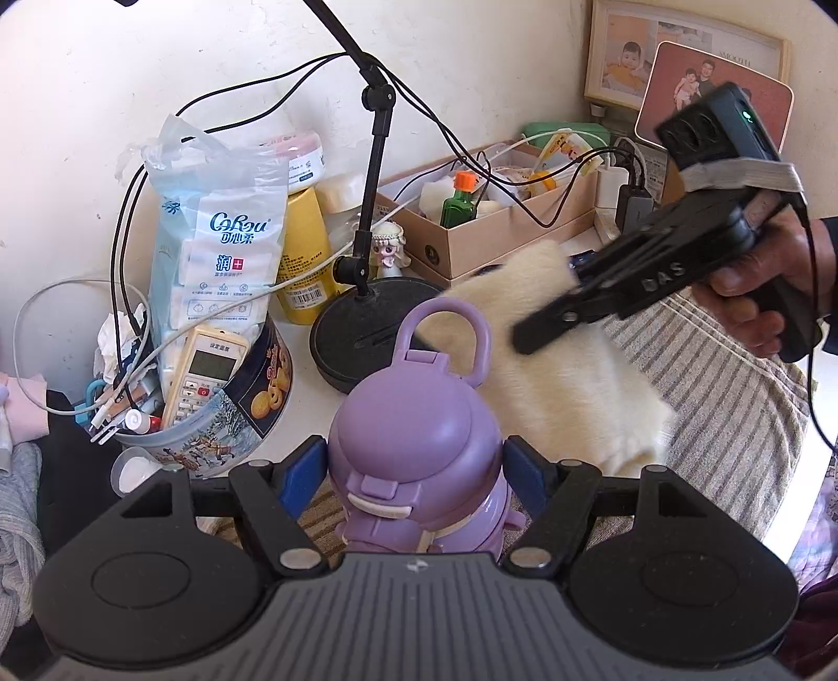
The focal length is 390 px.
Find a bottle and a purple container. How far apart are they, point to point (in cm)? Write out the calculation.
Bottle: pixel (458, 209), depth ≈ 41.4 cm
Purple container: pixel (414, 438), depth ≈ 12.0 cm
Gap across the image ≈ 18.9 cm
Depth gap = 41.4 - 12.0 = 29.4 cm
Straight-line distance = sqrt(gap across the image^2 + depth gap^2) = sqrt(18.9^2 + 29.4^2) = 35.0 cm
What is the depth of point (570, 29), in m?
0.49
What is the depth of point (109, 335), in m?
0.32
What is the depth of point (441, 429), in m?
0.12
